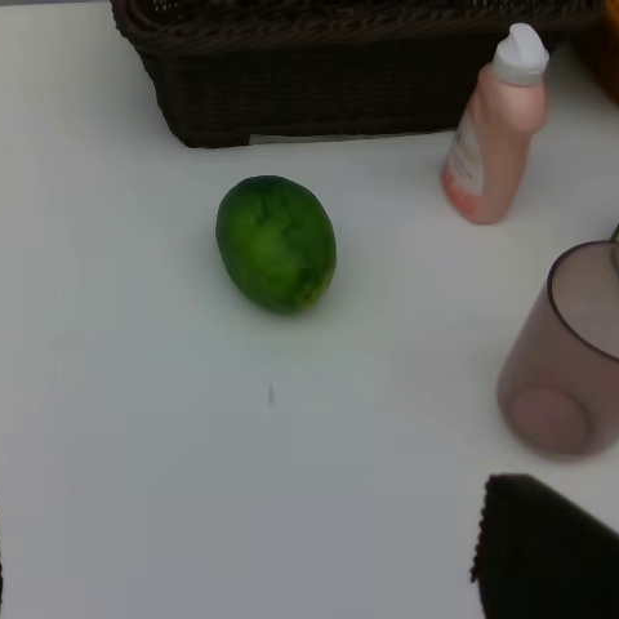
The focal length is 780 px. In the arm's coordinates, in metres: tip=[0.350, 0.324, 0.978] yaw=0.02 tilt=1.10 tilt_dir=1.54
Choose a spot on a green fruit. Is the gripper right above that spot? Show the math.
Green fruit: pixel (276, 244)
Going straight down, the gripper lands: below the image
Error right in the image: about 0.048 m
Error up in the image: about 0.242 m
Image right, in the arm's axes = (cos(yaw), sin(yaw)) = (cos(0.02), sin(0.02)) = (1.000, 0.020)
Image up, in the arm's axes = (-sin(yaw), cos(yaw)) = (-0.020, 1.000)
Move = error right * image right + error up * image up = 0.048 * (1.000, 0.020) + 0.242 * (-0.020, 1.000) = (0.043, 0.243) m
Target = tip + move = (0.350, 0.324) + (0.043, 0.243) = (0.393, 0.567) m
Length of the move = sqrt(0.043^2 + 0.243^2) = 0.247 m
Lined up (within 0.02 m)? 0.247 >= 0.02, so no
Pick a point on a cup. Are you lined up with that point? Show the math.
Cup: pixel (570, 363)
Going straight down, the gripper lands: below the image
Error right in the image: about 0.162 m
Error up in the image: about 0.142 m
Image right, in the arm's axes = (cos(yaw), sin(yaw)) = (cos(0.02), sin(0.02)) = (1.000, 0.020)
Image up, in the arm's axes = (-sin(yaw), cos(yaw)) = (-0.020, 1.000)
Move = error right * image right + error up * image up = 0.162 * (1.000, 0.020) + 0.142 * (-0.020, 1.000) = (0.159, 0.145) m
Target = tip + move = (0.350, 0.324) + (0.159, 0.145) = (0.509, 0.469) m
Length of the move = sqrt(0.159^2 + 0.145^2) = 0.215 m
Lined up (within 0.02 m)? 0.215 >= 0.02, so no
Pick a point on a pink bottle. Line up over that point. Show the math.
Pink bottle: pixel (493, 143)
Going straight down, the gripper lands: below the image
Error right in the image: about 0.170 m
Error up in the image: about 0.302 m
Image right, in the arm's axes = (cos(yaw), sin(yaw)) = (cos(0.02), sin(0.02)) = (1.000, 0.020)
Image up, in the arm's axes = (-sin(yaw), cos(yaw)) = (-0.020, 1.000)
Move = error right * image right + error up * image up = 0.170 * (1.000, 0.020) + 0.302 * (-0.020, 1.000) = (0.164, 0.305) m
Target = tip + move = (0.350, 0.324) + (0.164, 0.305) = (0.514, 0.629) m
Length of the move = sqrt(0.164^2 + 0.305^2) = 0.346 m
Already lined up (within 0.02 m)? 0.346 >= 0.02, so no
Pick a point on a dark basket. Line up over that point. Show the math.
Dark basket: pixel (338, 90)
Going straight down, the gripper lands: below the image
Error right in the image: about 0.092 m
Error up in the image: about 0.369 m
Image right, in the arm's axes = (cos(yaw), sin(yaw)) = (cos(0.02), sin(0.02)) = (1.000, 0.020)
Image up, in the arm's axes = (-sin(yaw), cos(yaw)) = (-0.020, 1.000)
Move = error right * image right + error up * image up = 0.092 * (1.000, 0.020) + 0.369 * (-0.020, 1.000) = (0.085, 0.371) m
Target = tip + move = (0.350, 0.324) + (0.085, 0.371) = (0.435, 0.695) m
Length of the move = sqrt(0.085^2 + 0.371^2) = 0.381 m
Already lined up (within 0.02 m)? 0.381 >= 0.02, so no
